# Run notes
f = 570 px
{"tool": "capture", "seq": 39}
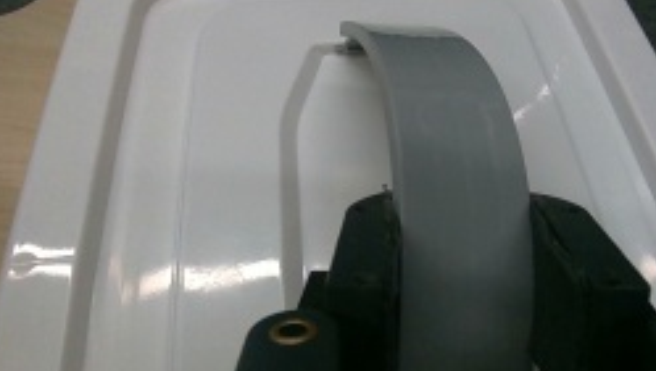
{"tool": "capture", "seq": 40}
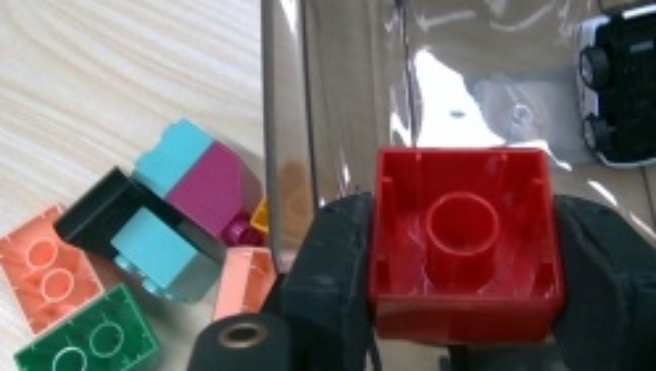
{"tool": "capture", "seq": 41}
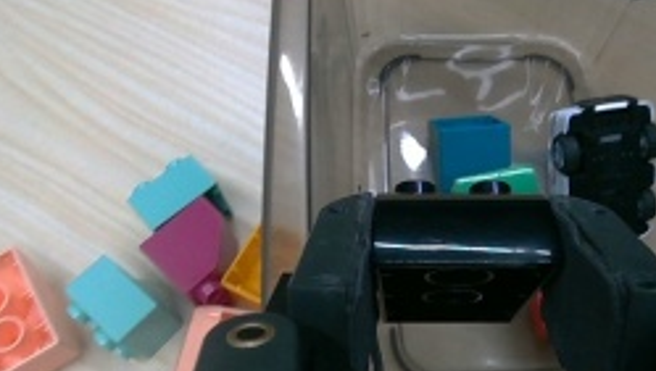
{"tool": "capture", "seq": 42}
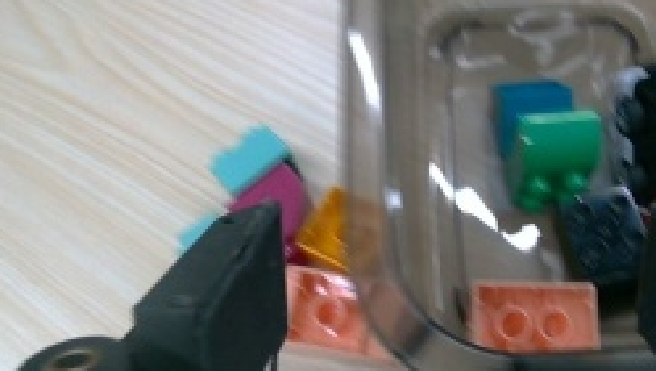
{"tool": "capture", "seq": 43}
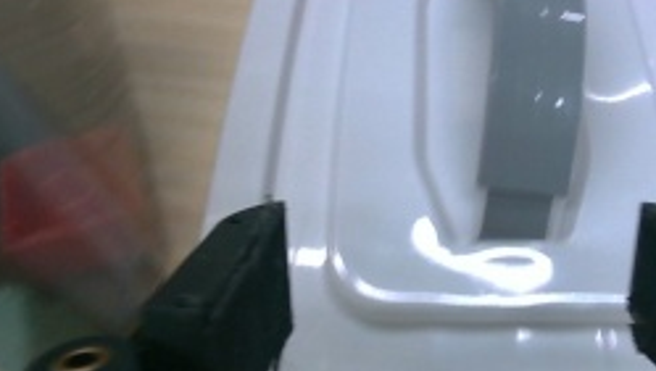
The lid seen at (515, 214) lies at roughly 15 cm from the camera.
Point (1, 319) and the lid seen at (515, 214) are 14 cm apart.
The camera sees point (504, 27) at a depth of 14 cm.
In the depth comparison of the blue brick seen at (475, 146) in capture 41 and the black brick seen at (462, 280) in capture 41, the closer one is the black brick.
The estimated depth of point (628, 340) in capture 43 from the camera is 13 cm.
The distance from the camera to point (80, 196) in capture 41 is 28 cm.
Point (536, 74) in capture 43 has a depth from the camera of 14 cm.
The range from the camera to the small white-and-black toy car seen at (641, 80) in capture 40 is 21 cm.
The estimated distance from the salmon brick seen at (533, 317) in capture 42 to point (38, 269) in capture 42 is 23 cm.
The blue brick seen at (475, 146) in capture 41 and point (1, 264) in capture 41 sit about 20 cm from each other.
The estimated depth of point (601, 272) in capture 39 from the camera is 7 cm.
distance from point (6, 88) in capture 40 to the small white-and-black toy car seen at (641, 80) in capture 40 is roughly 30 cm
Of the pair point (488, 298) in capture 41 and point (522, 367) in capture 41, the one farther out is point (522, 367) in capture 41.
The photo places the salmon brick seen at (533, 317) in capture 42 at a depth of 19 cm.
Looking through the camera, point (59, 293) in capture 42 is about 28 cm away.
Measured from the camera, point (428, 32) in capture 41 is 32 cm away.
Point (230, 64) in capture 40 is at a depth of 29 cm.
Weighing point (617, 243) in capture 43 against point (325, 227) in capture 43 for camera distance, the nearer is point (617, 243) in capture 43.
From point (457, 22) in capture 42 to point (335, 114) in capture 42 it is 8 cm.
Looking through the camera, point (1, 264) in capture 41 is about 25 cm away.
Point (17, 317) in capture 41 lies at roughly 24 cm from the camera.
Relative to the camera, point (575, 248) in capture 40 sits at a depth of 8 cm.
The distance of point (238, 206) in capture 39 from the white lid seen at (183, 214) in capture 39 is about 2 cm.
